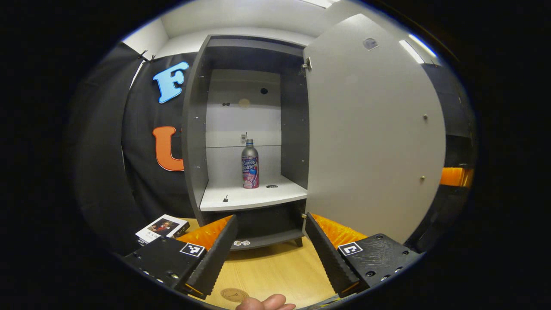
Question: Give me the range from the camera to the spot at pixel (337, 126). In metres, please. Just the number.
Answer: 0.301

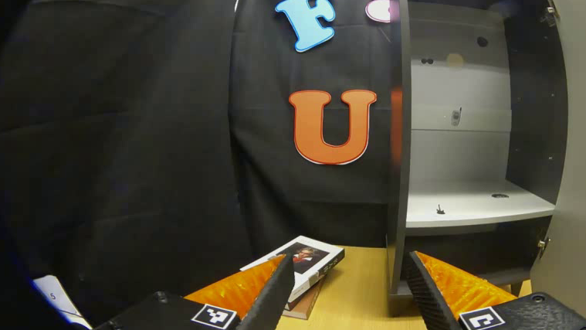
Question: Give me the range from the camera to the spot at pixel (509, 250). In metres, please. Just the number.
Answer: 0.420

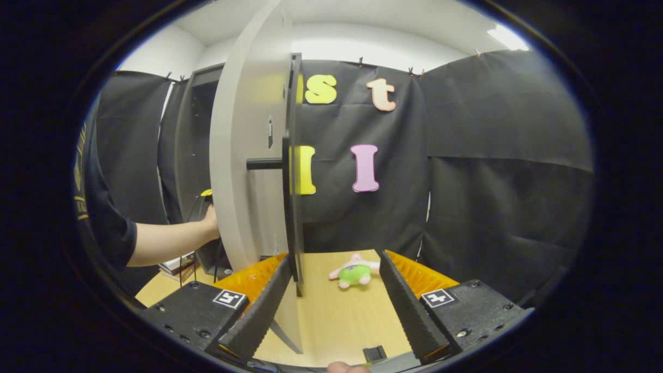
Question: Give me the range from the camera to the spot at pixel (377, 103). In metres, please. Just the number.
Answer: 0.856

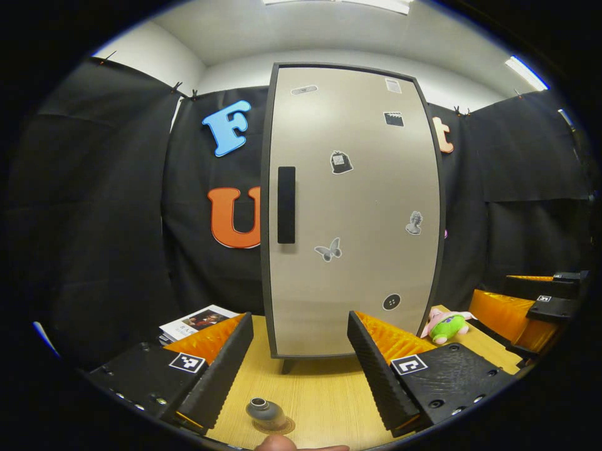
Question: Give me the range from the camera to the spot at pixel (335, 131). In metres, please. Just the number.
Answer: 0.348

